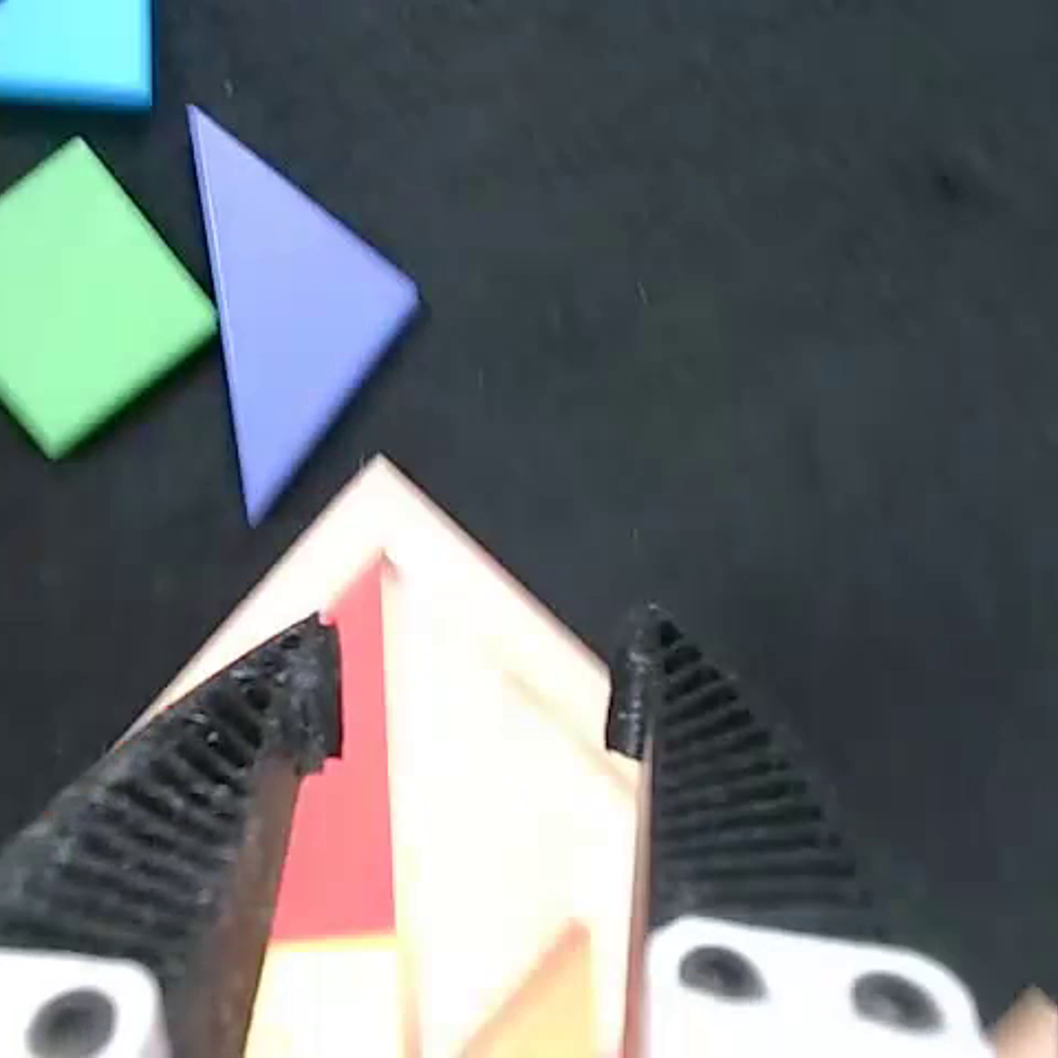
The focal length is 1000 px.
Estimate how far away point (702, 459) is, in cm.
19.4
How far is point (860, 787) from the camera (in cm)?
20.3
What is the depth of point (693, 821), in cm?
9.3
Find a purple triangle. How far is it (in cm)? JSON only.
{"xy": [292, 296], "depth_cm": 17.9}
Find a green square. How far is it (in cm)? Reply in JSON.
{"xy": [58, 292], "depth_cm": 16.8}
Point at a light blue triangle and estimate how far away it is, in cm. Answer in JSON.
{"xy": [58, 56], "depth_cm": 16.6}
